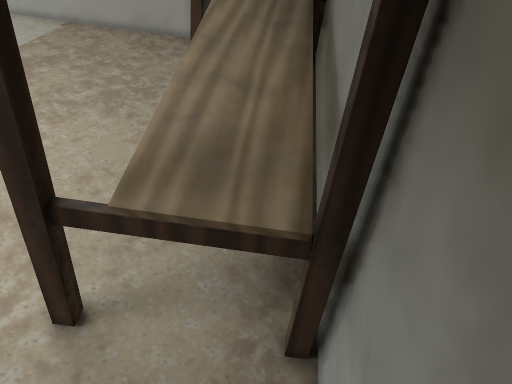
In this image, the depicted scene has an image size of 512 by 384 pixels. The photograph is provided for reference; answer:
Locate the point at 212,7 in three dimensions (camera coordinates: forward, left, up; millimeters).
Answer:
(1234, 117, 495)

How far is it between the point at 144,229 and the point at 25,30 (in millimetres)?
1421

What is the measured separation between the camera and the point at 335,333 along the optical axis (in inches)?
27.75

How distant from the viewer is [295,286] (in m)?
0.94

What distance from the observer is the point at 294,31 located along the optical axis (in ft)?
3.82

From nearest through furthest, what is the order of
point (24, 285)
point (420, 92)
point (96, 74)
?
point (420, 92) → point (24, 285) → point (96, 74)

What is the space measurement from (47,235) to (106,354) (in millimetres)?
254

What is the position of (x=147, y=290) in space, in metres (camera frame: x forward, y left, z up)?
(0.897, 0.212, -0.192)

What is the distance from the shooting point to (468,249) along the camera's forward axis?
0.31 meters

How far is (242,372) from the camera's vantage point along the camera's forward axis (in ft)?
2.59

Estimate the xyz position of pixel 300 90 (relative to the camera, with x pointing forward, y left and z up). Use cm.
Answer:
(93.4, -9.0, 20.6)

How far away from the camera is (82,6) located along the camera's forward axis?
1.76m

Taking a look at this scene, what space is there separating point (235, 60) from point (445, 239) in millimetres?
757

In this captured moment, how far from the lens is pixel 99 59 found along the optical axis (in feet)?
5.23

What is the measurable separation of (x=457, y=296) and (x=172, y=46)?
1.61 m

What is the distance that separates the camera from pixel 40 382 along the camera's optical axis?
0.74 meters

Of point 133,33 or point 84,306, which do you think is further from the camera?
point 133,33

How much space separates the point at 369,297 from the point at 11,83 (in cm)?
47.8

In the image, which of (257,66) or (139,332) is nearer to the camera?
(139,332)

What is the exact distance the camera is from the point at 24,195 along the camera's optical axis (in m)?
0.62

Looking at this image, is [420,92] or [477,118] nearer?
[477,118]

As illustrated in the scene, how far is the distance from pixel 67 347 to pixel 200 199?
380 millimetres

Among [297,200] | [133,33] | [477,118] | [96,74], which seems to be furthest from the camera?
[133,33]
